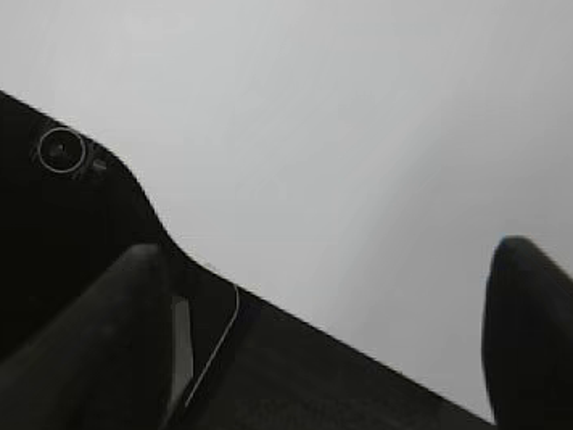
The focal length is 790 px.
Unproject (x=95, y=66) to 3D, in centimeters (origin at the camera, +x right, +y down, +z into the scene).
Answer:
(-7.6, -5.9, 31.8)

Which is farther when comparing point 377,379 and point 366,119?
point 377,379

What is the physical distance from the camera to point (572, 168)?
316mm

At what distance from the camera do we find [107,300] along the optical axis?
0.101 m

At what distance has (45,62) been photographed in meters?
0.318

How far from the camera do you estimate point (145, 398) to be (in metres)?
0.108

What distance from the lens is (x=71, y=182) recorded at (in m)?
0.868

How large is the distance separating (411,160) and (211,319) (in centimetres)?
63.7

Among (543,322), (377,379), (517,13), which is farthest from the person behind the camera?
(377,379)

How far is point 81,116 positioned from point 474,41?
0.528ft

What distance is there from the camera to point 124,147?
322 mm

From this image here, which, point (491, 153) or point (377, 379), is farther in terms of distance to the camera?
point (377, 379)

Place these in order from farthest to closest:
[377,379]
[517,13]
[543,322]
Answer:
[377,379], [517,13], [543,322]

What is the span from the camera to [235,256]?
0.328m

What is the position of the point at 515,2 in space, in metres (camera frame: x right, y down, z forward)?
(0.092, -0.085, 0.307)

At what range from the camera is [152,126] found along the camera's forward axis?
1.052 feet

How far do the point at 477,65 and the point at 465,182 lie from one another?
1.89 inches

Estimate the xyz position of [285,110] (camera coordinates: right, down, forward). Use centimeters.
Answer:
(0.0, -4.2, 31.7)

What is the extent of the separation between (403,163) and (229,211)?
73mm

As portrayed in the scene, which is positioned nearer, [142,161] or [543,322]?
[543,322]

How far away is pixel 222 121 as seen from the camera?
0.319 meters

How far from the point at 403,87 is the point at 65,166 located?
2.002 feet

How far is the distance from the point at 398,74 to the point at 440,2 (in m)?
0.034
